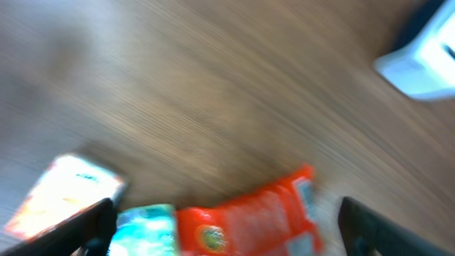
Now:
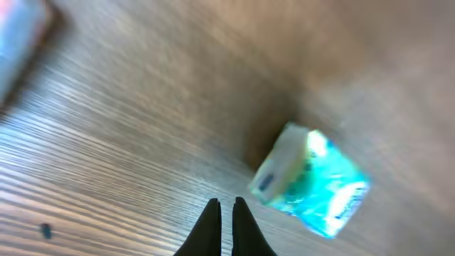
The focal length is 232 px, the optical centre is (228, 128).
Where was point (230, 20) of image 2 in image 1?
[202, 170]
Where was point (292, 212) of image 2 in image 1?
out of view
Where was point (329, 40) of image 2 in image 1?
[254, 171]
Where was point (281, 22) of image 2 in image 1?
[227, 167]
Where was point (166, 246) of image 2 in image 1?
out of view
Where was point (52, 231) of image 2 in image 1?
out of view
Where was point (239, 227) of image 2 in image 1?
on the gripper
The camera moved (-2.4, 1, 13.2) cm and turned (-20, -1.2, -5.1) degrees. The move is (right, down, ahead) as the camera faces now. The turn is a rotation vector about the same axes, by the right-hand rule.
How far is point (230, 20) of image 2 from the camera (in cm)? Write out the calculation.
Match in image 1: (202, 170)
Lens distortion: small
Without the rotation = (202, 170) rotated by (20, 1.2, 5.1) degrees = (207, 86)
Disparity in y = 86 - 20 = 66 px
Pixels from centre = 86 - 128 = -42 px
Depth = (focal length × move down - pixels from centre × move ahead) / disparity = (232 × 1 - (-42) × 13.2) / 66 = (232 - (-554.4)) / 66 = 786.4 / 66 = 11.9 cm
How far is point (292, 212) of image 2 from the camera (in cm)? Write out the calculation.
Match in image 1: out of view, so can't triangulate
Estimated depth ≈ 14.3 cm
